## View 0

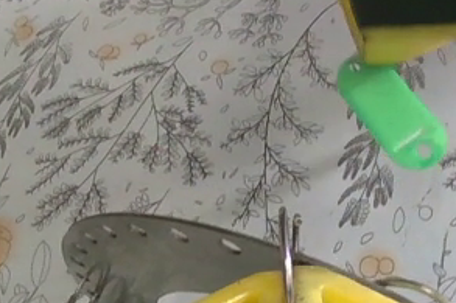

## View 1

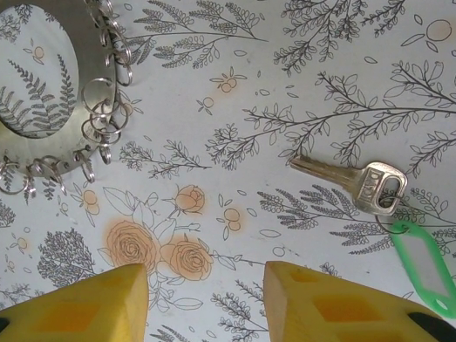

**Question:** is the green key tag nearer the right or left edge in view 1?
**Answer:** Right.

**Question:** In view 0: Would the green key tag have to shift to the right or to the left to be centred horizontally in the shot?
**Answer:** Left.

